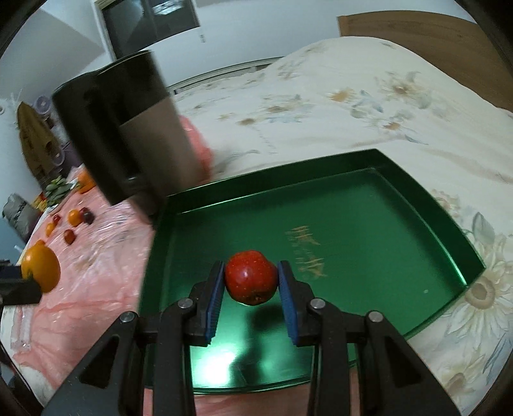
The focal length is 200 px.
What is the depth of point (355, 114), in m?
0.364
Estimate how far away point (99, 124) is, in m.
0.136
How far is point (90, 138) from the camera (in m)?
0.123
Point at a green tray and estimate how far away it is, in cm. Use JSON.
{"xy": [353, 205], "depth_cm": 20.3}
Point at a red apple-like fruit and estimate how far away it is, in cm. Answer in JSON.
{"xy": [251, 277], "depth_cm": 9.9}
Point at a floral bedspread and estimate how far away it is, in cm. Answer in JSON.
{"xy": [353, 102], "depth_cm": 39.6}
